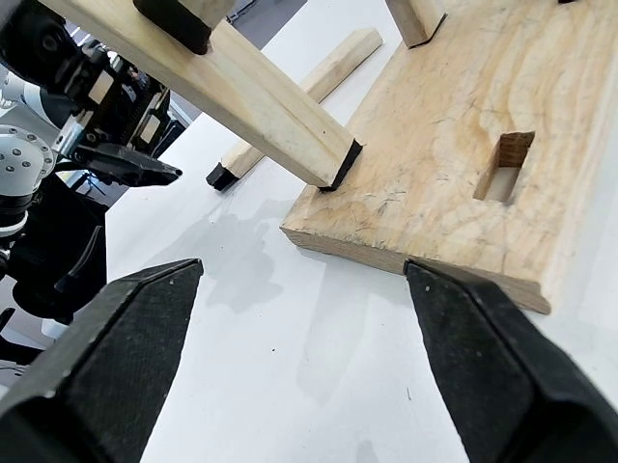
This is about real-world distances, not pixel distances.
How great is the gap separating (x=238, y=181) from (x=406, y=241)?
0.252m

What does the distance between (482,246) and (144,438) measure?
118 millimetres

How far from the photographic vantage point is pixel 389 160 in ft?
0.544

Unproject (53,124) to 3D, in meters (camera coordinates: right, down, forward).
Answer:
(-0.212, -0.106, 0.246)

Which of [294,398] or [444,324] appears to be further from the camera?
[294,398]

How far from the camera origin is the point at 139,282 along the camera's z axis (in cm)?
7.2

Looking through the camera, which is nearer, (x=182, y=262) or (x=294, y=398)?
(x=182, y=262)

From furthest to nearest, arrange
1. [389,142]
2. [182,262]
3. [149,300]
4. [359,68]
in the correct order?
[359,68] > [389,142] > [182,262] > [149,300]

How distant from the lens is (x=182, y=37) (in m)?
0.120

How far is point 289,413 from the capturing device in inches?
5.75

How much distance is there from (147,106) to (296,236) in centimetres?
15.2

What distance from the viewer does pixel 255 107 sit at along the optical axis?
143 millimetres

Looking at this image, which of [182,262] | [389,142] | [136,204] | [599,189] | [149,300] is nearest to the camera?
[149,300]

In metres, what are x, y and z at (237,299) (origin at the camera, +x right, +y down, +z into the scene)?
(-0.051, 0.037, 0.221)

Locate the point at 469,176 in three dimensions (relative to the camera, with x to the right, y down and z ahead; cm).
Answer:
(7.2, -3.2, 12.8)

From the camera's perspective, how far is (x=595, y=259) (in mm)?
106

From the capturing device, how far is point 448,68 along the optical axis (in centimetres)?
18.0

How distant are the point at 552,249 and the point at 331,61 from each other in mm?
305

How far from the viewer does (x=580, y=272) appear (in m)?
0.107

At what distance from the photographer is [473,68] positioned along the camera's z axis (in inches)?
6.50

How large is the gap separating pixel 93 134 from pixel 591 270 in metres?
0.276

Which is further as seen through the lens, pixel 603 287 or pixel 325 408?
pixel 325 408

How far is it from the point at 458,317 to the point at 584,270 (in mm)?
77
